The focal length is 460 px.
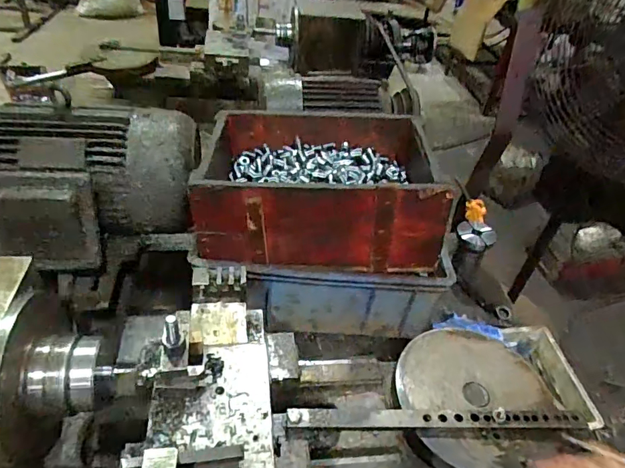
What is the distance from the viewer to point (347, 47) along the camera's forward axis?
1189 millimetres

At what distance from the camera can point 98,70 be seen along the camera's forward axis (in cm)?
120.9

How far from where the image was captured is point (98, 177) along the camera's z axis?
0.640 metres

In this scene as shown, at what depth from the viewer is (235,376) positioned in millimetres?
466

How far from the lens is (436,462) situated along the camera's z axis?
1.628 feet

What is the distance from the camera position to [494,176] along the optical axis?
2.536 metres

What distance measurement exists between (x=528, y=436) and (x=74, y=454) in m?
0.488

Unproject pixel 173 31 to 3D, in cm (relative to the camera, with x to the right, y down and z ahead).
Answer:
(-75.9, -110.7, 251.0)

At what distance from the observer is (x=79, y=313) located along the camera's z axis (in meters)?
0.663

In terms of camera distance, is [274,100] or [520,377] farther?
[274,100]

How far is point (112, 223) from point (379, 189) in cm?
39.0

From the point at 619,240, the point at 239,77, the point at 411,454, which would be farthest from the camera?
the point at 619,240

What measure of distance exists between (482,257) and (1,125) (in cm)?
79.8

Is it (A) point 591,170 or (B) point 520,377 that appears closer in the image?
(B) point 520,377

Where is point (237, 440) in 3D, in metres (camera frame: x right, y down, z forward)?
(-0.068, 0.187, 0.416)

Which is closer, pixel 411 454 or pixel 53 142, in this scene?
pixel 411 454

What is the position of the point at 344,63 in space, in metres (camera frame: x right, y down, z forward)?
(0.083, -0.449, 1.205)

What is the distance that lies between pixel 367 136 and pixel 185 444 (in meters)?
0.568

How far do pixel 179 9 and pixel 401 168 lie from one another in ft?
7.275

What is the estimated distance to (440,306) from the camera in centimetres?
83.0

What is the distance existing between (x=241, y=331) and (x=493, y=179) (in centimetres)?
221.6

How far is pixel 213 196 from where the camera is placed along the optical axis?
61.2 cm

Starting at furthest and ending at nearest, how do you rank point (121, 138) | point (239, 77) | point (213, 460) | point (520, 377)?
point (239, 77) → point (121, 138) → point (520, 377) → point (213, 460)
